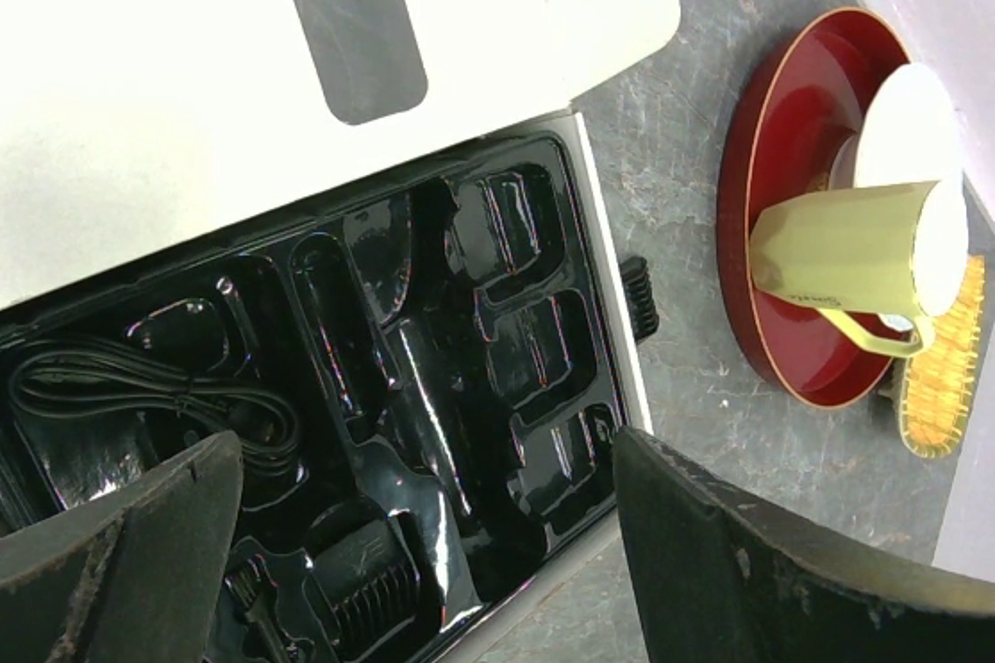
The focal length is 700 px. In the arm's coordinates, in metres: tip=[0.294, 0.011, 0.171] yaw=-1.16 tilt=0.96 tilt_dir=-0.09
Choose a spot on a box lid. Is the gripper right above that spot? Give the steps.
Box lid: at (75, 104)
Going straight down, the gripper lands at: (221, 383)
Offset right in the image ~ -0.051 m
Offset up in the image ~ 0.086 m
Image right, in the arm's axes = (cos(yaw), sin(yaw)) = (cos(-1.16), sin(-1.16)) = (0.399, -0.917)
Image up, in the arm's axes = (-sin(yaw), cos(yaw)) = (0.917, 0.399)
Move = offset right * image right + offset up * image up = -0.051 * (0.399, -0.917) + 0.086 * (0.917, 0.399) = (0.059, 0.081) m
New position = tip + move = (0.294, 0.011) + (0.059, 0.081) = (0.353, 0.092) m
Length of the move = sqrt(0.059**2 + 0.081**2) = 0.100 m
Lined up (within 0.02 m)? 0.100 >= 0.02, so no
